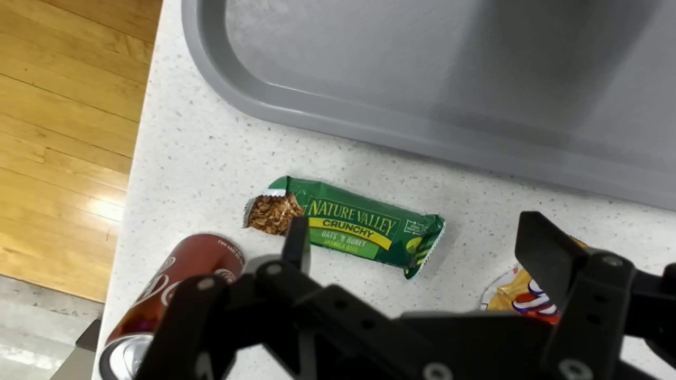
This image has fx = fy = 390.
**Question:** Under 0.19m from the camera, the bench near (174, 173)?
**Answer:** no

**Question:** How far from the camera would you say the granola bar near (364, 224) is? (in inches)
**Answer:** 10.4

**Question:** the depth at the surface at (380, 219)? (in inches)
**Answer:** 10.4

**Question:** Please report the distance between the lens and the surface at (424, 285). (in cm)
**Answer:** 31.1

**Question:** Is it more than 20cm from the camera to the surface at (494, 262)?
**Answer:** yes

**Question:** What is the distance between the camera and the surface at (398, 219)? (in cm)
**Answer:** 26.6

